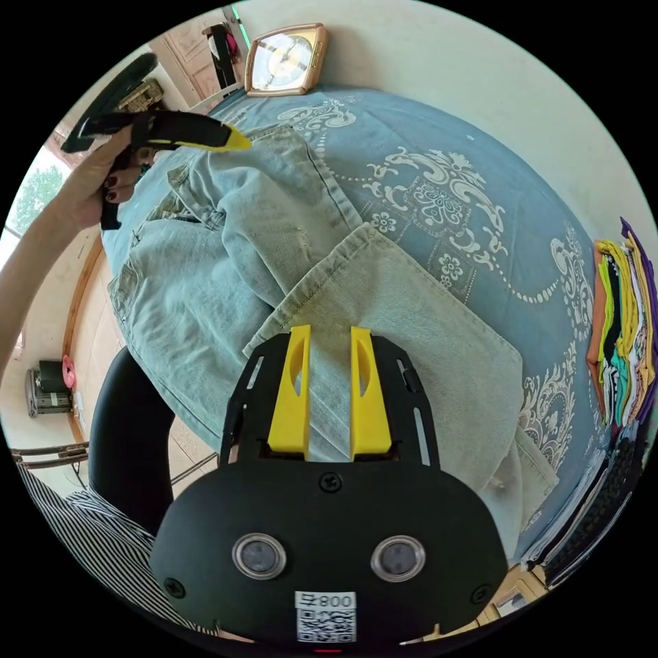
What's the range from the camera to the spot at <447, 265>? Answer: I'd say 0.215 metres.
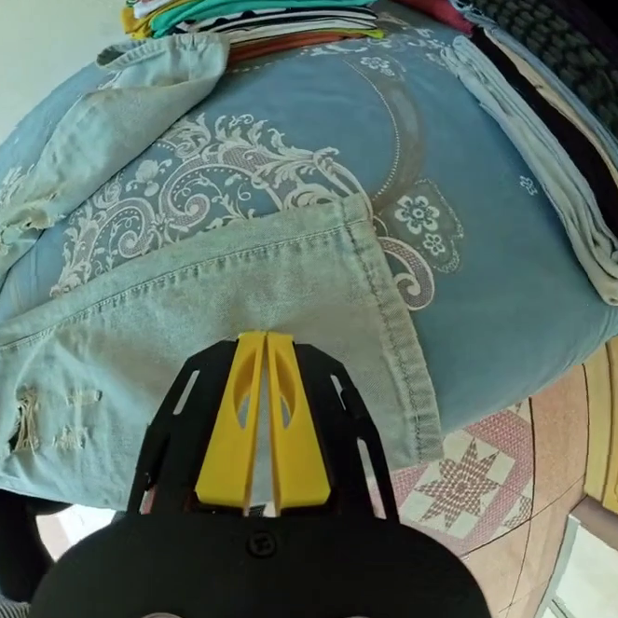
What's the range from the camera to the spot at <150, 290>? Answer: I'd say 0.205 metres.
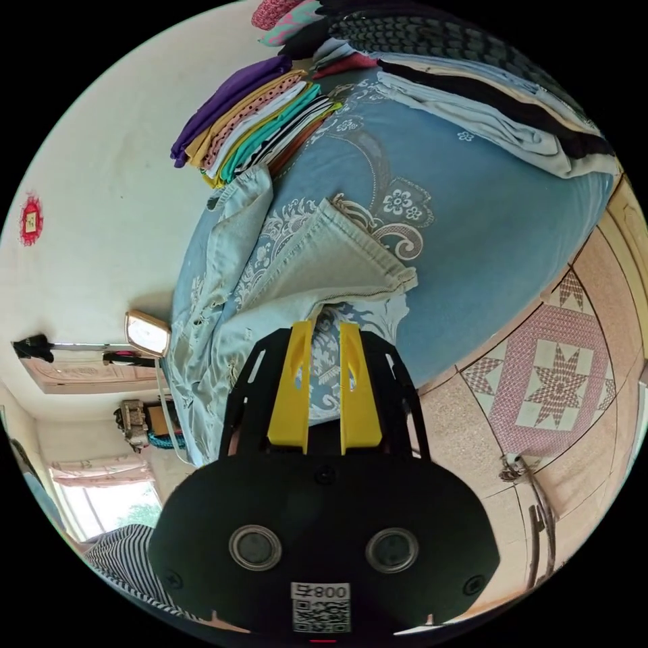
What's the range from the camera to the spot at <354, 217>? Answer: I'd say 0.236 metres.
